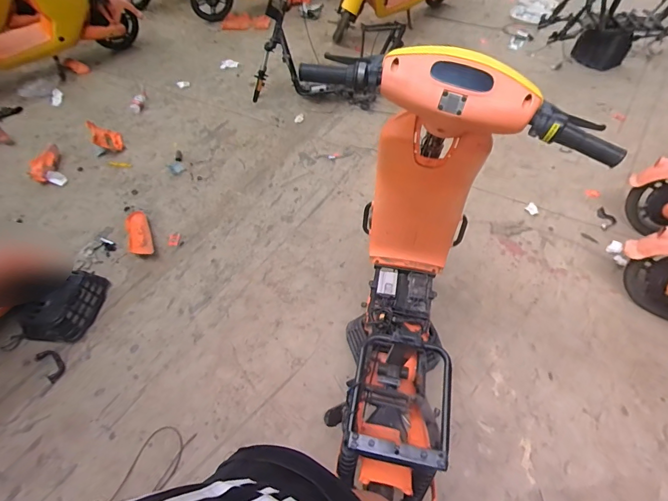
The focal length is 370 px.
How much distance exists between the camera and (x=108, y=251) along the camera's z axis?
1.61 metres

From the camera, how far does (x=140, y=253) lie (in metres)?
1.62

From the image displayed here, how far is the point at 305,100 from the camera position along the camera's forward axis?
2338 millimetres

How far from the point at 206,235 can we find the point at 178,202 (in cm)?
23.2

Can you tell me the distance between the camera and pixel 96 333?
4.677 feet

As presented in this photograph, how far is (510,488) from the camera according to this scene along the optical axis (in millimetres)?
1239

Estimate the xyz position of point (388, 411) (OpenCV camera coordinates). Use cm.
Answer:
(16.4, 48.5, 112.0)

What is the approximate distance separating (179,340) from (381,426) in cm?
84.0

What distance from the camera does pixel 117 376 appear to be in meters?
1.36

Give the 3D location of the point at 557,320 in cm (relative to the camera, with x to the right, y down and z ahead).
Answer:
(94.9, 29.7, 157.9)

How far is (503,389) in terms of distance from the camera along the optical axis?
140.4 cm

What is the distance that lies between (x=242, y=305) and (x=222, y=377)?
0.30 m

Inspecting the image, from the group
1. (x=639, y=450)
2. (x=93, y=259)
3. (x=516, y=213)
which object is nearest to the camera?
(x=639, y=450)

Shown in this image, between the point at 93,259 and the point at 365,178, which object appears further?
the point at 365,178

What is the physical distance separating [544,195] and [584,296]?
24.47 inches

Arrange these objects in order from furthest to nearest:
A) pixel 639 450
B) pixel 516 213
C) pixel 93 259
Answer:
pixel 516 213, pixel 93 259, pixel 639 450

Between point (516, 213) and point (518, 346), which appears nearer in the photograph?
point (518, 346)

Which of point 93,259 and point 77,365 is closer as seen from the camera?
point 77,365

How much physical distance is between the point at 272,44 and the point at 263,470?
2335 mm

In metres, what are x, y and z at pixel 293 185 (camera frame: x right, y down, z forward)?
(-0.213, -0.342, 1.961)

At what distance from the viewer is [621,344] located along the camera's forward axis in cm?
152.4

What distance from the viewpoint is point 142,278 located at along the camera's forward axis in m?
1.57

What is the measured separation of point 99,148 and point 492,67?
1.77m
